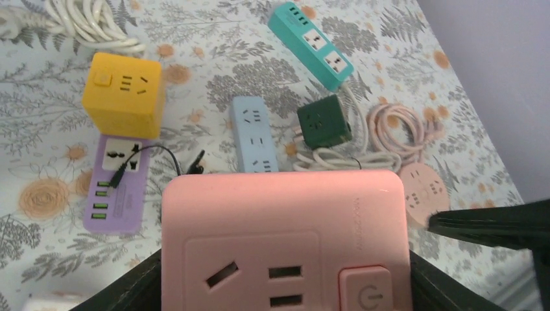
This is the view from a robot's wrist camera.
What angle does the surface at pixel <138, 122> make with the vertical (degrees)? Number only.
0
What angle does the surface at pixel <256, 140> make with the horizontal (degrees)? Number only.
1
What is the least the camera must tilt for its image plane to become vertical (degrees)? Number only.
61
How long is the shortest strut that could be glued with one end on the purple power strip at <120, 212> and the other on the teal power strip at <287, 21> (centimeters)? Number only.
27
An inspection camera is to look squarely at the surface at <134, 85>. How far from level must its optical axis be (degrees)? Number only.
87
